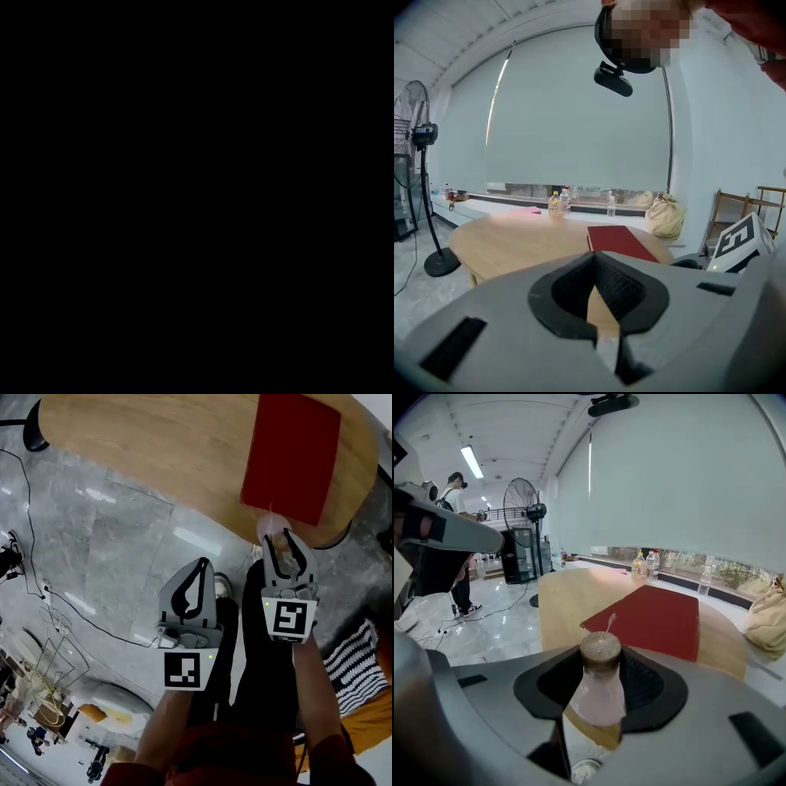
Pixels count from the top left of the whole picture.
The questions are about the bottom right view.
Let me know the depth of the spot at (687, 494).
Answer: 40.8 cm
The spot at (666, 628) is how far from the camera?
Answer: 16.9 cm
Give me the depth of the spot at (553, 629).
Answer: 25.2 cm
Would the spot at (617, 542) be farther from the viewpoint than the spot at (552, 558)?
Answer: no
